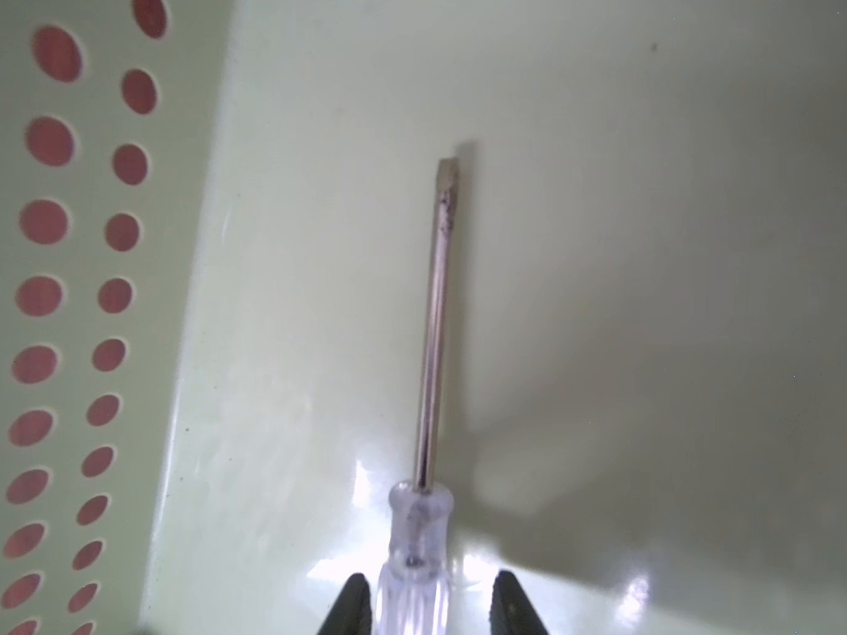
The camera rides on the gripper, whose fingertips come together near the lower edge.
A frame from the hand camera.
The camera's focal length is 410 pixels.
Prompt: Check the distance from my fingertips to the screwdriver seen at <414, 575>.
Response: 1.0cm

